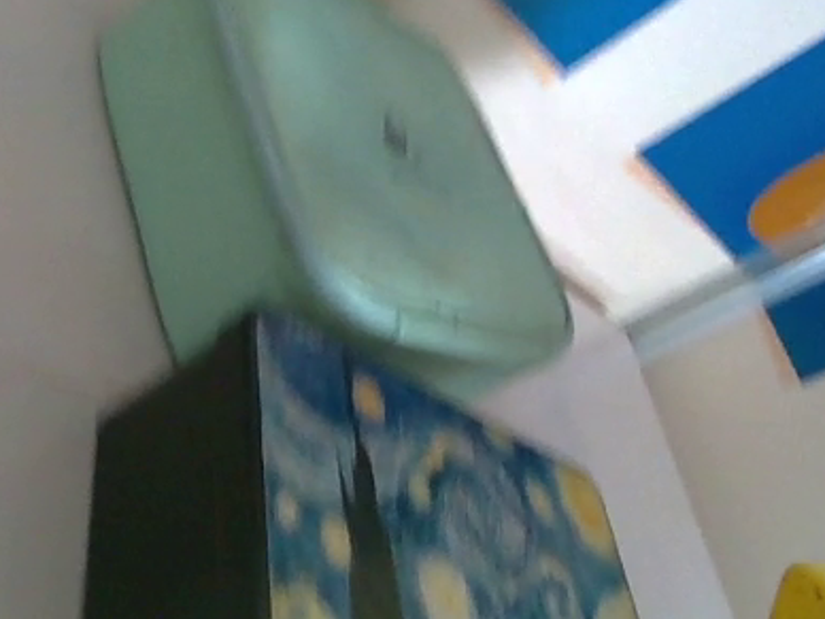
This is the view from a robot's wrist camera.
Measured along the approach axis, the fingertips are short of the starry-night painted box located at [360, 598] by 11.5 centimetres.
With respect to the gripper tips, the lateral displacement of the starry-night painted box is 0.5 centimetres to the right.
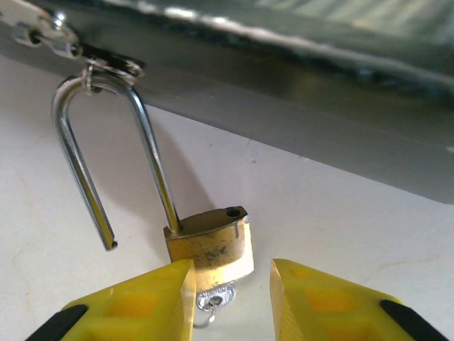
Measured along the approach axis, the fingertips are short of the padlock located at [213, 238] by 0.7 centimetres.
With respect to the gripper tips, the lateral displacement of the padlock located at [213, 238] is 0.6 centimetres to the left.
